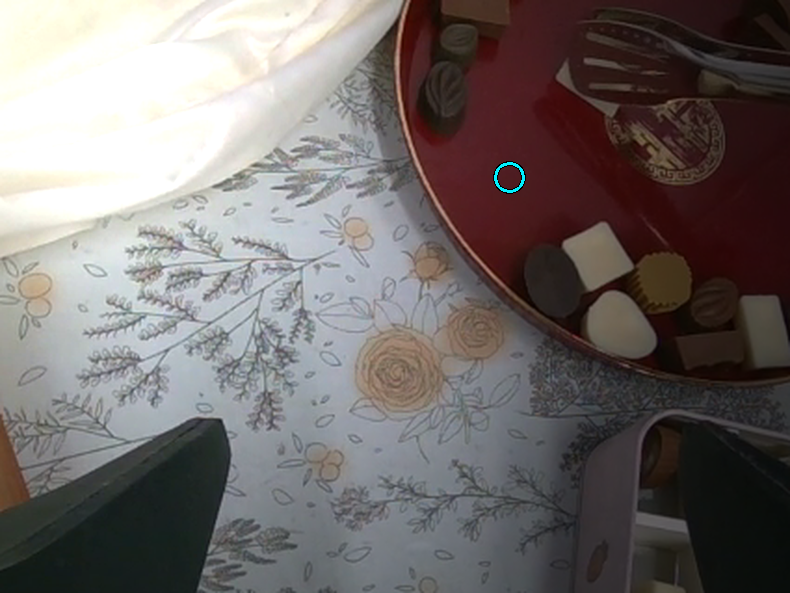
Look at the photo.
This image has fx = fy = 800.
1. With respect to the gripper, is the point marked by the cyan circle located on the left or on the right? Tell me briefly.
Right.
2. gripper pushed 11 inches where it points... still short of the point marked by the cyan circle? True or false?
false
